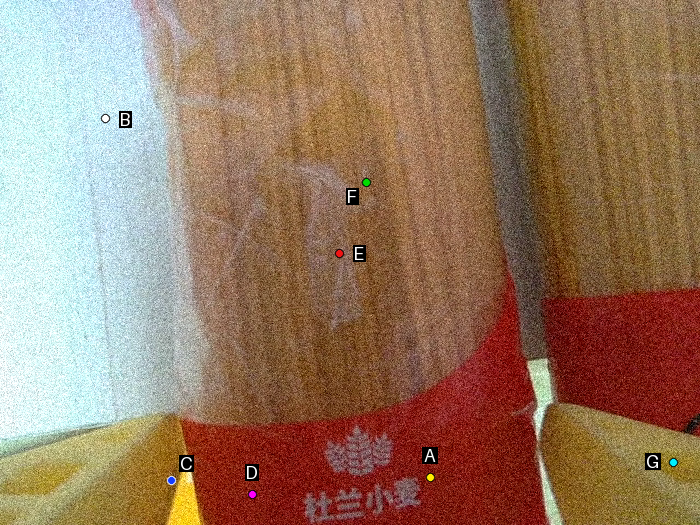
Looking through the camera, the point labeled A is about 75 mm away.
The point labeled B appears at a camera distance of 115 mm.
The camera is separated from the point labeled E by 76 mm.
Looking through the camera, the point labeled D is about 73 mm away.
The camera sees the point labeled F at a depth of 77 mm.
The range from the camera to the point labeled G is 70 mm.
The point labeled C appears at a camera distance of 88 mm.
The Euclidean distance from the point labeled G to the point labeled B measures 148 mm.
